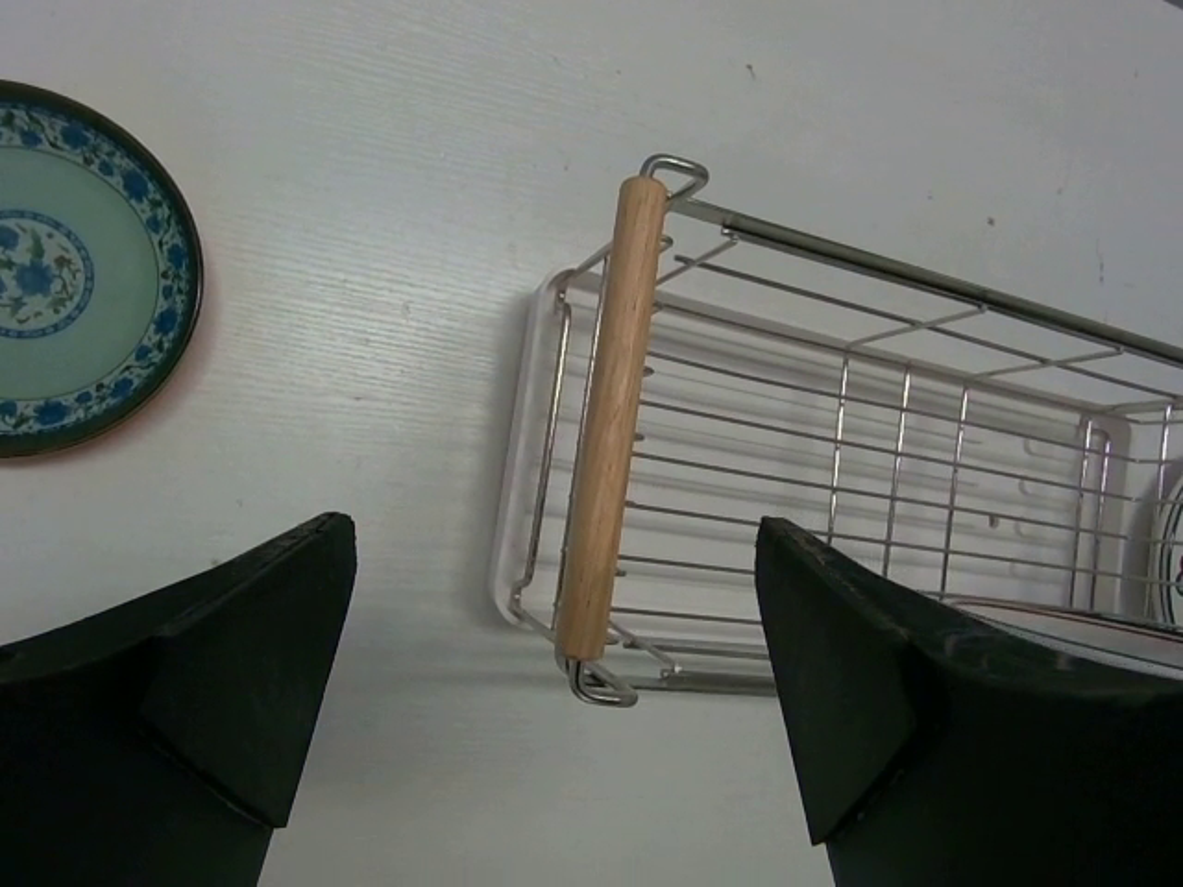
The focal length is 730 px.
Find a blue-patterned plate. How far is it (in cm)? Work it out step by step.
Location: (100, 250)
Endpoints: (100, 115), (100, 431)
Apparent size = 431 - 115 = 316 px
Physical size: about 13.3 cm
Depth = focal length * physical size / apparent size = 730 * 13.3 / 316 = 30.7 cm
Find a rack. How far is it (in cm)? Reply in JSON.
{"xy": [732, 368], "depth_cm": 42.5}
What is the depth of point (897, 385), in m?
0.463
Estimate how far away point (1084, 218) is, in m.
0.530
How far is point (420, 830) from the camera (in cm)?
36.9
